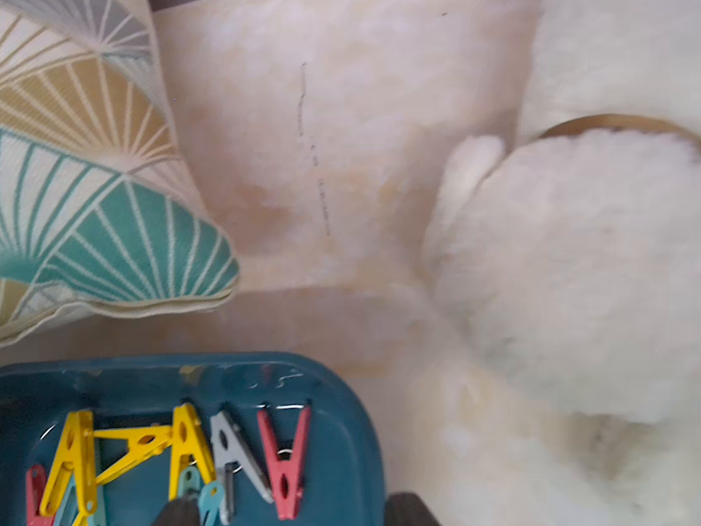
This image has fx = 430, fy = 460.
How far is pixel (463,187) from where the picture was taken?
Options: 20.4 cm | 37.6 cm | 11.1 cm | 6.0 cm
20.4 cm
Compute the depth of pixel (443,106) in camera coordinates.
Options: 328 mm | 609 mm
328 mm
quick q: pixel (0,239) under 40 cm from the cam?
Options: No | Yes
Yes
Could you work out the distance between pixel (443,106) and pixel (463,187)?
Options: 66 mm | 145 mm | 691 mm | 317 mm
145 mm
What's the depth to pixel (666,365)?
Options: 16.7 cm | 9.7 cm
16.7 cm
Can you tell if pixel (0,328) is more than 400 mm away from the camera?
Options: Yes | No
No
